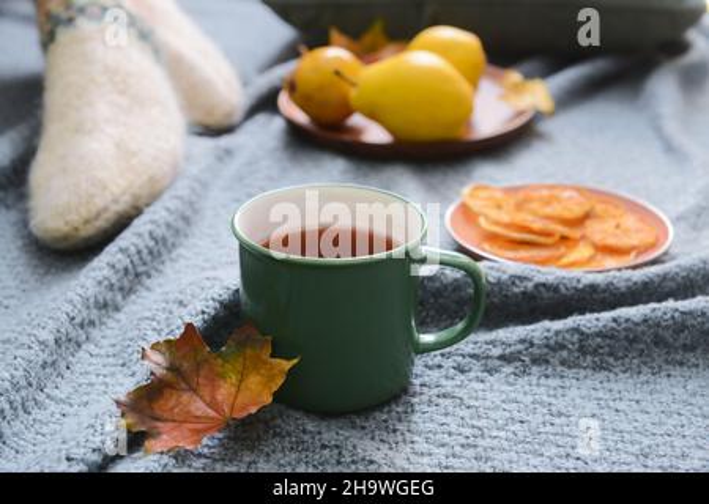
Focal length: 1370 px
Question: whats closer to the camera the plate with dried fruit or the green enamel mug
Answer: green enamel mug

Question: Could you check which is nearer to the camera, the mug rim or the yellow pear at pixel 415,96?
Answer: mug rim

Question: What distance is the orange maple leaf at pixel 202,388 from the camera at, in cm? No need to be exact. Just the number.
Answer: 62

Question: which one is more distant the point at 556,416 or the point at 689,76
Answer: point at 689,76

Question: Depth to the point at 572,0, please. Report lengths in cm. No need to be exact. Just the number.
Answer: 109

